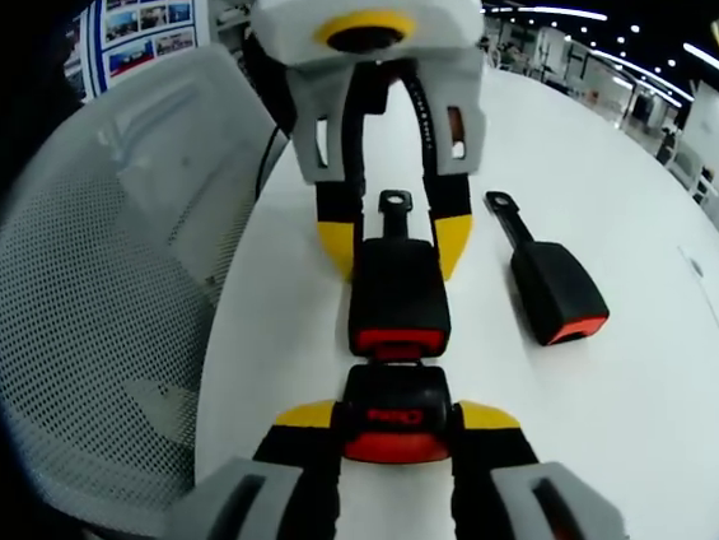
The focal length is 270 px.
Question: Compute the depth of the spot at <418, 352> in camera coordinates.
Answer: 125 millimetres.

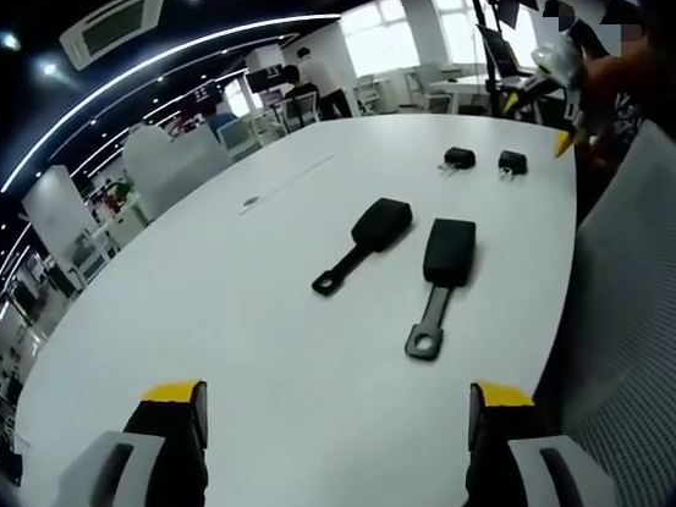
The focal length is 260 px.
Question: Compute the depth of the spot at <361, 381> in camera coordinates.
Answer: 194 millimetres.

